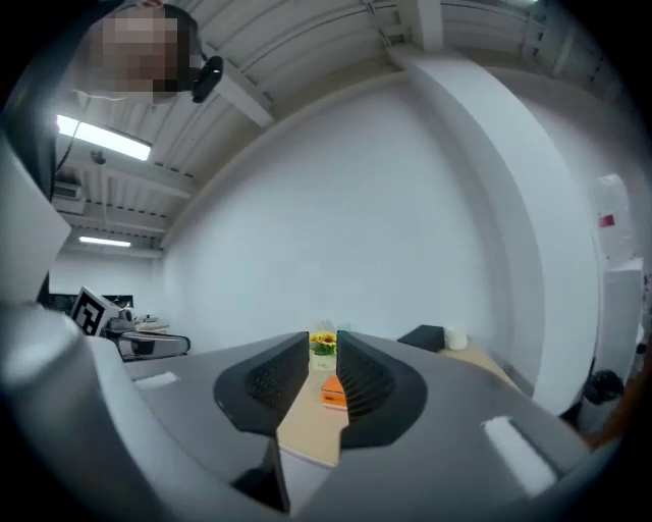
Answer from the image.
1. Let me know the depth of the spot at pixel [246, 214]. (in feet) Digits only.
4.3
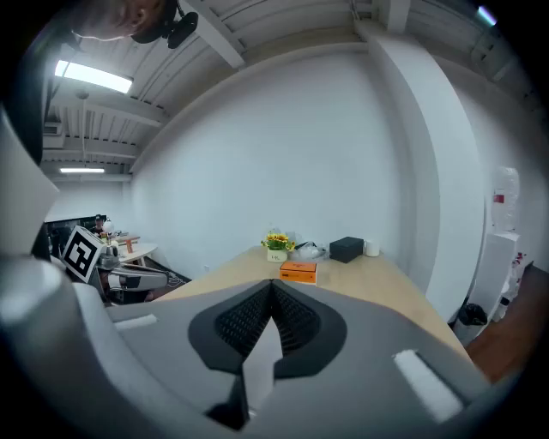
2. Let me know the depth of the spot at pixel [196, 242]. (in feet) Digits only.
4.8
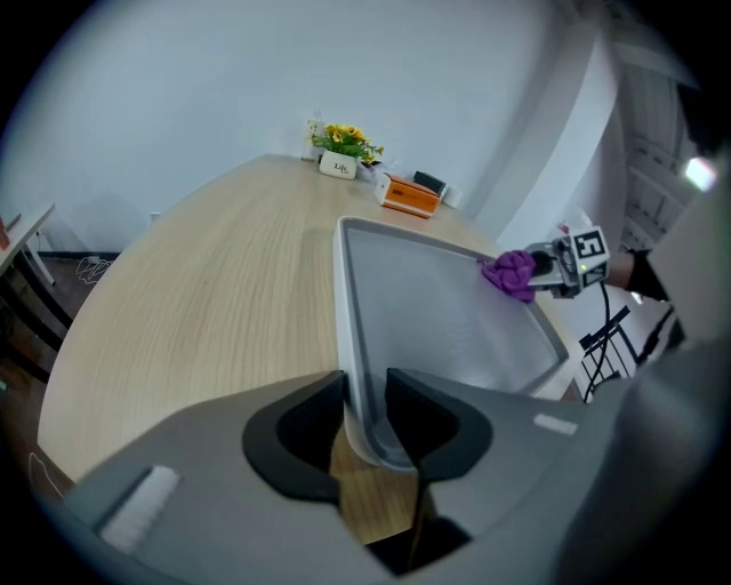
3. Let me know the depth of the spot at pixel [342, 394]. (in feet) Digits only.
0.3
